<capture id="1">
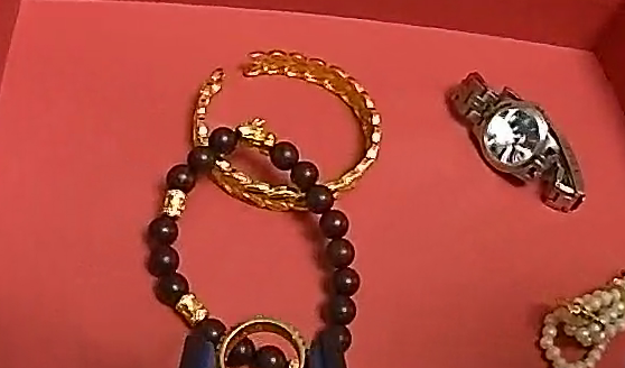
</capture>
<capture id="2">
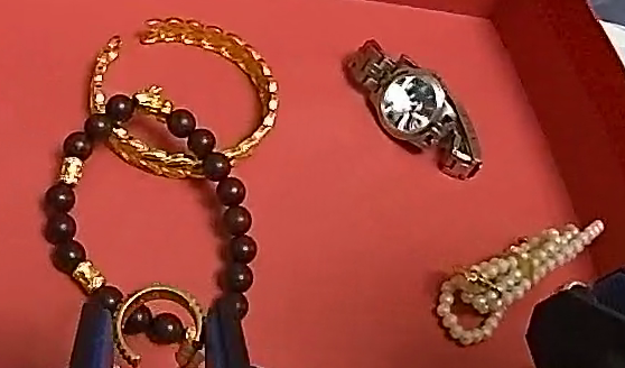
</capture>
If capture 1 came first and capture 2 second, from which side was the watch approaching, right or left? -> right
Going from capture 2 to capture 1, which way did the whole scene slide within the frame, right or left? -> right
